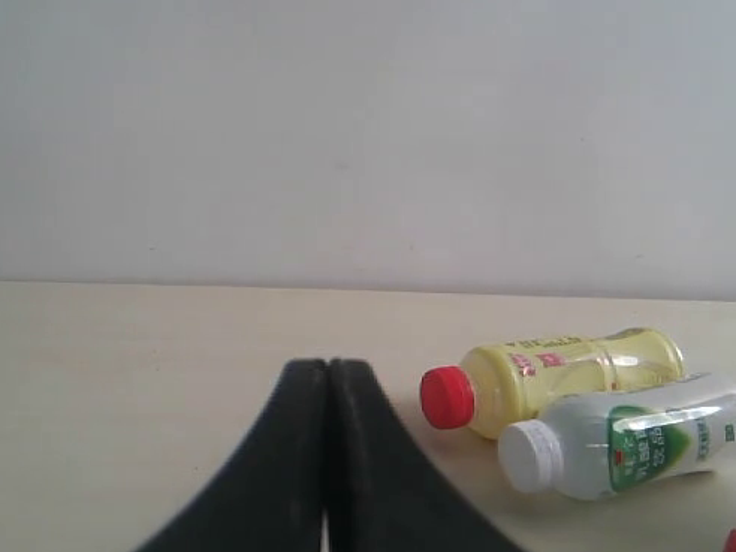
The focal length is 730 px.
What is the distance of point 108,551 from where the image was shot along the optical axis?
1.301 ft

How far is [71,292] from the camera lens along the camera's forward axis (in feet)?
2.154

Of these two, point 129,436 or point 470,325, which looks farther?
point 470,325

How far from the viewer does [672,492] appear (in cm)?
50.5

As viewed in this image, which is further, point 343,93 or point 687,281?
point 687,281

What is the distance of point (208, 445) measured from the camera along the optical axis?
485 millimetres

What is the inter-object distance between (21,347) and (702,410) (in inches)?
19.07

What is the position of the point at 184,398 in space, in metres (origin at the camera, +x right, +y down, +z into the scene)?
(-0.131, 0.087, 0.528)

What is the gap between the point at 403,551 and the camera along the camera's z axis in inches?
2.75

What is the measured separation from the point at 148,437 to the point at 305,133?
0.311 m

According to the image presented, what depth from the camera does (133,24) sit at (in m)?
0.596

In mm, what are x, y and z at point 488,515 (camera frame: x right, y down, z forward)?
(71, 143, 463)

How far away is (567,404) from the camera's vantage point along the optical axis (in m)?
0.472

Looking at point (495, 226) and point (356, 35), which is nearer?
point (356, 35)

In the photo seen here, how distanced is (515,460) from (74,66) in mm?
464

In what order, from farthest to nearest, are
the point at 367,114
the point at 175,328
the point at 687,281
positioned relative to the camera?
the point at 687,281, the point at 367,114, the point at 175,328

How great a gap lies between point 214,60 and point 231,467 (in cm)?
58.9

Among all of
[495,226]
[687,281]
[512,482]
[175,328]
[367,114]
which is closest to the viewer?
[512,482]

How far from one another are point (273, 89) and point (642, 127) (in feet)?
1.201

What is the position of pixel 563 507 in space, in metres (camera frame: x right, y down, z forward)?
(0.119, 0.142, 0.477)

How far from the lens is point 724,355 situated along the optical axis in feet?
2.291

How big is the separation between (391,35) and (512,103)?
5.40 inches

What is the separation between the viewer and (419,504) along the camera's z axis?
0.079m
